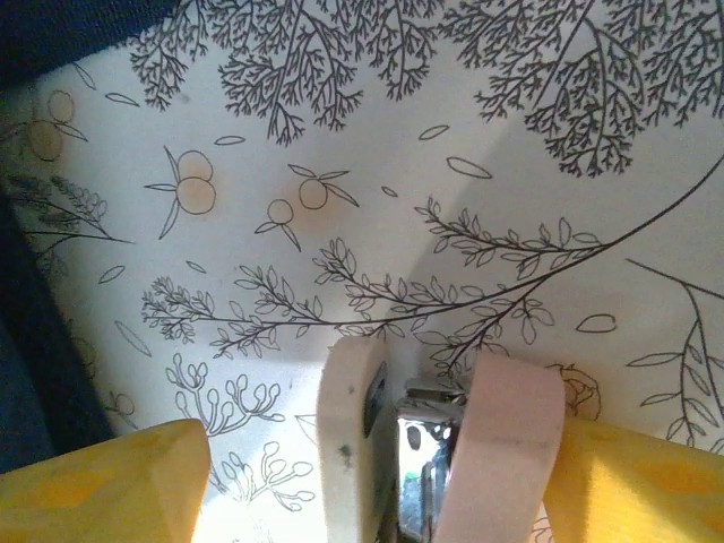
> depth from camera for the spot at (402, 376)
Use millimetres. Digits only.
100
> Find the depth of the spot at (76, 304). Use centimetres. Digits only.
12.6
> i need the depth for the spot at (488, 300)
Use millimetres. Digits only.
90
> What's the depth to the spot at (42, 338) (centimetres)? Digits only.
12.6
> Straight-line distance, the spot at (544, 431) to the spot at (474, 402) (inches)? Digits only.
0.5
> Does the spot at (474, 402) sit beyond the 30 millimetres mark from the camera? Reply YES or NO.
YES.
